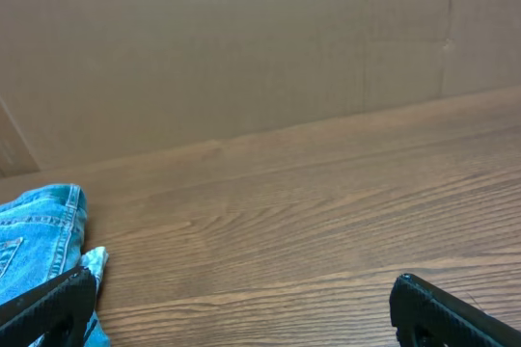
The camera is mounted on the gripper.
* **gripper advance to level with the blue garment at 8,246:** 204 mm
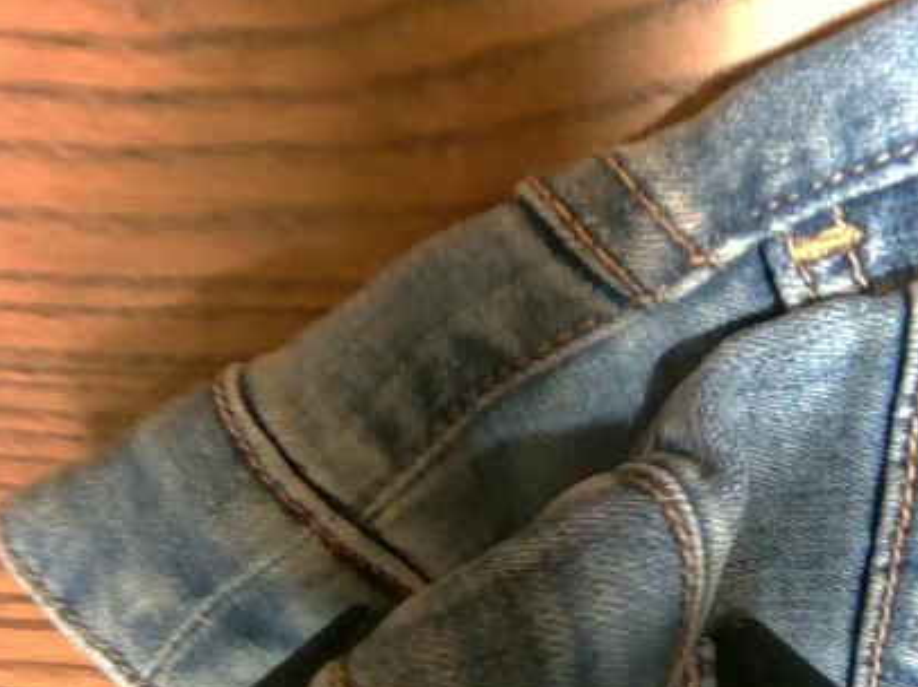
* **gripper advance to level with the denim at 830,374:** 12 mm
